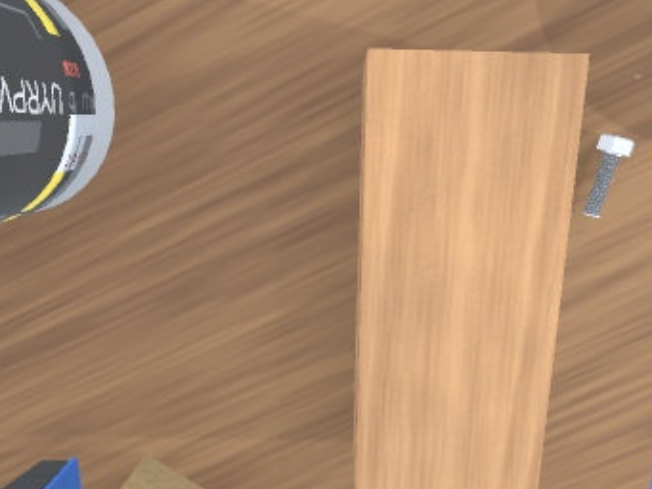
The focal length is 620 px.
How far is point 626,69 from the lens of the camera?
188mm

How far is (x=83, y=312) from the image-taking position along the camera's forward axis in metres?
0.209

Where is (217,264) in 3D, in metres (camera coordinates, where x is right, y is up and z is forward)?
(-0.036, -0.007, 0.204)

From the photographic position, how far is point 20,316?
0.211 m

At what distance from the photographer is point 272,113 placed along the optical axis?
0.639 ft

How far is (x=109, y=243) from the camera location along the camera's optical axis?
0.205m

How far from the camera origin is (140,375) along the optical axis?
8.38 inches

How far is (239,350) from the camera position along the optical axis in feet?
0.688

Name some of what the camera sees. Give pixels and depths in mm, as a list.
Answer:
- bolt (607, 169): 187 mm
- block (459, 287): 147 mm

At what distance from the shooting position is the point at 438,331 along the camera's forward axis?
0.490ft

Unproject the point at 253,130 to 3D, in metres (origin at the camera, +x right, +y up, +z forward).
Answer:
(-0.022, 0.035, 0.196)
